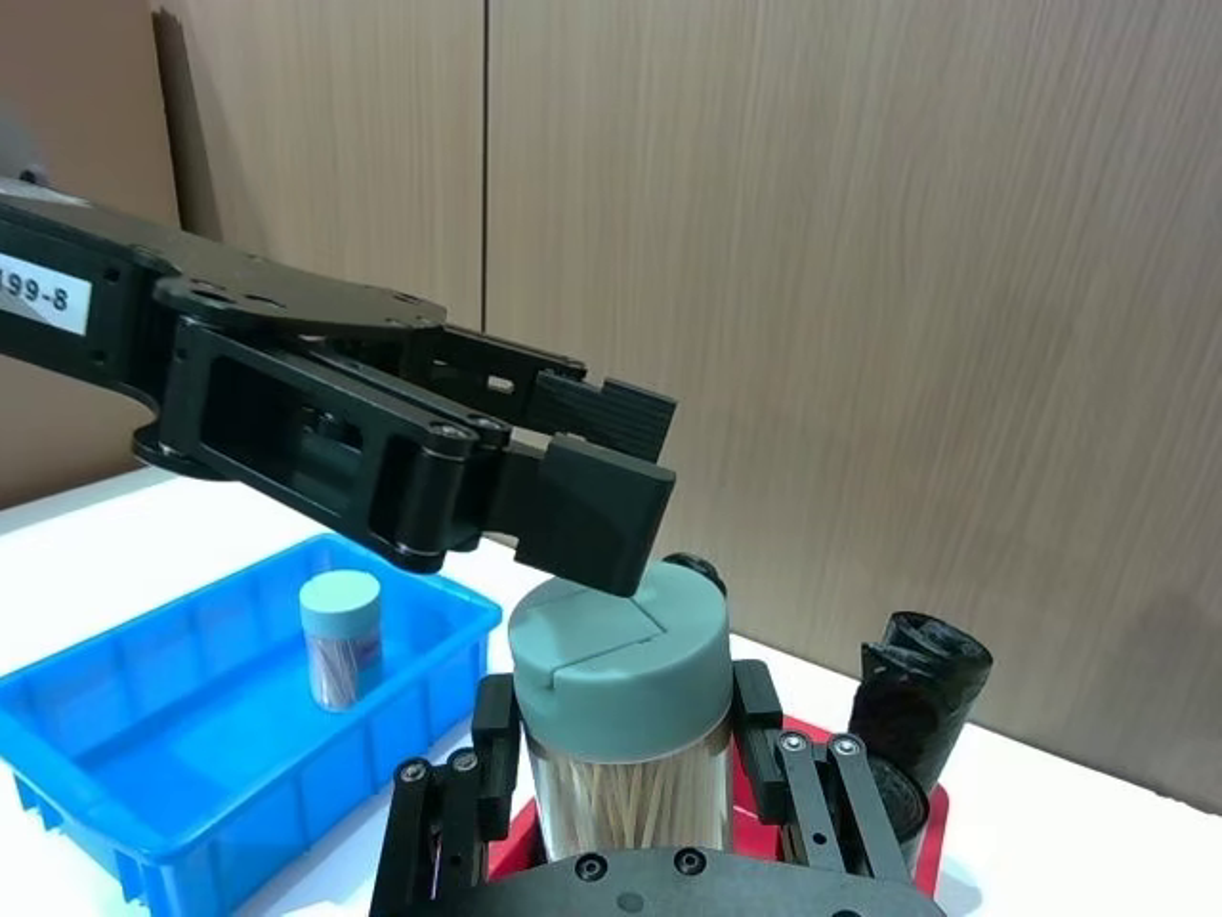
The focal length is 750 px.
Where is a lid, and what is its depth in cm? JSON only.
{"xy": [621, 679], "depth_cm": 11.7}
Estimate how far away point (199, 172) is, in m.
0.787
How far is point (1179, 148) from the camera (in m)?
0.388
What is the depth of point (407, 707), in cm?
44.1
